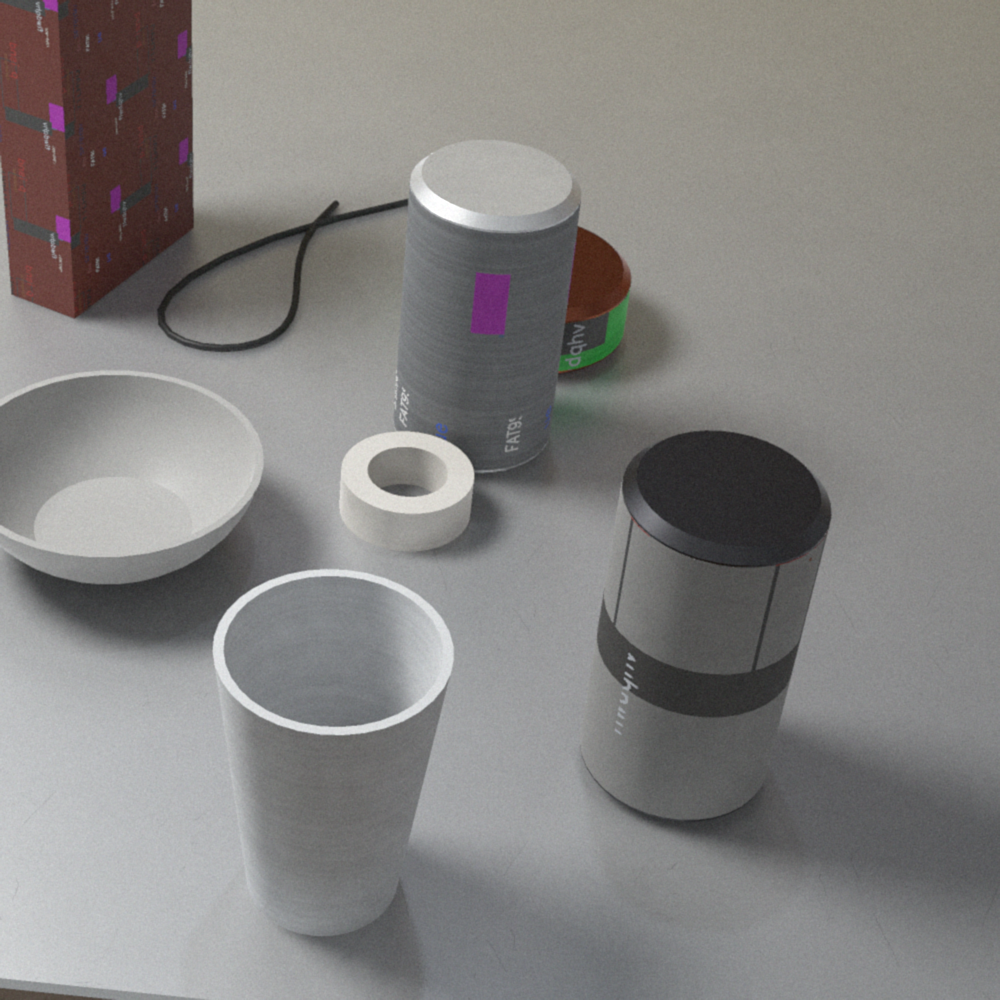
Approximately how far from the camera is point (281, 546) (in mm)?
750

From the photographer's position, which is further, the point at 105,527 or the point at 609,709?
the point at 105,527

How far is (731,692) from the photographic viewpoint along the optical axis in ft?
2.02

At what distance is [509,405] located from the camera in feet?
2.54

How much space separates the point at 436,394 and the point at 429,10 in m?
0.44

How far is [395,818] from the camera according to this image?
1.897ft

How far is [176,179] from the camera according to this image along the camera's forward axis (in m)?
0.89

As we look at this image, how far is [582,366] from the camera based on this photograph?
0.85 meters

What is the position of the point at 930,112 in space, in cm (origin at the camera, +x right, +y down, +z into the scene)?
(24.2, -21.8, 109.1)

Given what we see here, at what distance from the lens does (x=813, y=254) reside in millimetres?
958

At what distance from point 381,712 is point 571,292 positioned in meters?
0.29

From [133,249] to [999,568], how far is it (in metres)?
0.41

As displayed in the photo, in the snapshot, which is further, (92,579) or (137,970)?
(92,579)

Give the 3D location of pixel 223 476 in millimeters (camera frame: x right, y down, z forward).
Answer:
(-107, -9, 754)

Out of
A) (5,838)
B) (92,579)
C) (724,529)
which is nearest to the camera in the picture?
(724,529)

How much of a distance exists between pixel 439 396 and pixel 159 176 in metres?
0.20

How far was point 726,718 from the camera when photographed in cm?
62.3
